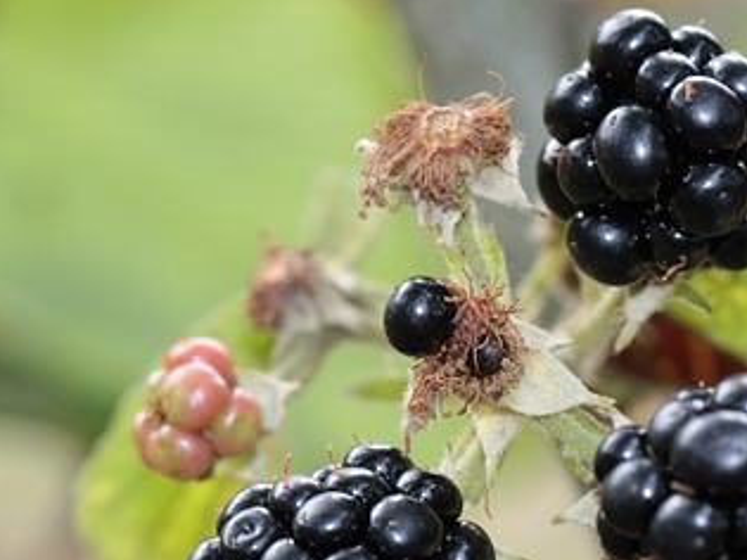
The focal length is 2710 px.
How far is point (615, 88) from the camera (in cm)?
17.6
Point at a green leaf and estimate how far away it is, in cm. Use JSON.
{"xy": [152, 501], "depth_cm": 20.6}
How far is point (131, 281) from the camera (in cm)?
29.3
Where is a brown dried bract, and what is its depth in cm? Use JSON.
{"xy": [435, 150], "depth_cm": 17.5}
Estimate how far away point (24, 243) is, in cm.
30.0
